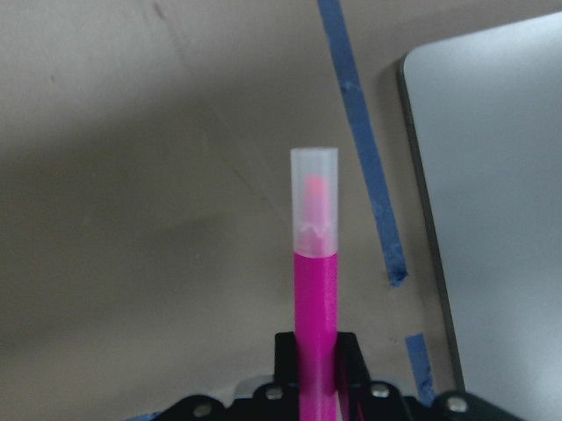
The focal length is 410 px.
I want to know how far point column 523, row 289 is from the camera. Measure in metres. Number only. 0.208
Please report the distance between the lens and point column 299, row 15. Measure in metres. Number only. 0.184
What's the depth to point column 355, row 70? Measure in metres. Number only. 0.190
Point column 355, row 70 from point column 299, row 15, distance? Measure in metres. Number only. 0.035
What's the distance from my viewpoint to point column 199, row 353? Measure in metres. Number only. 0.205
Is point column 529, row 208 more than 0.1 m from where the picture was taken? Yes
